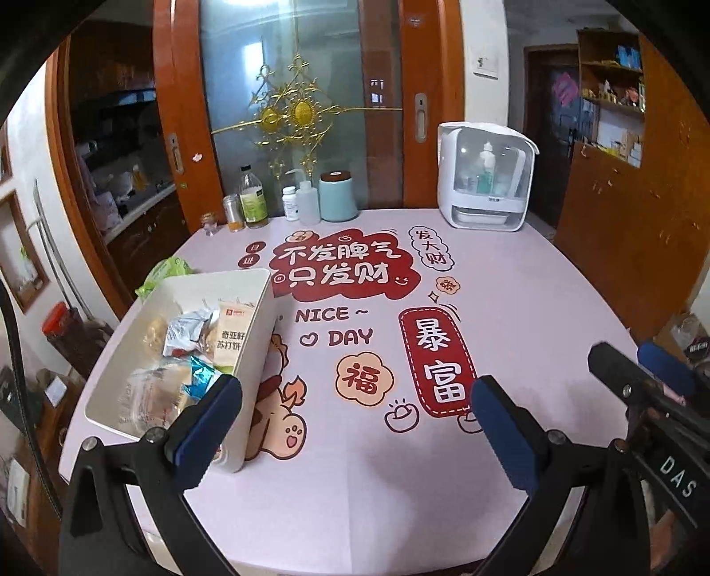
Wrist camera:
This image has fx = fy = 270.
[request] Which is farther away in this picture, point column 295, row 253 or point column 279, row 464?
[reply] point column 295, row 253
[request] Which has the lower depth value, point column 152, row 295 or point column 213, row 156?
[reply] point column 152, row 295
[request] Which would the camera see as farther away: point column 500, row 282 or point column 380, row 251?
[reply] point column 380, row 251
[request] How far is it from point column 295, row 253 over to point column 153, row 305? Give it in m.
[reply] 0.351 m
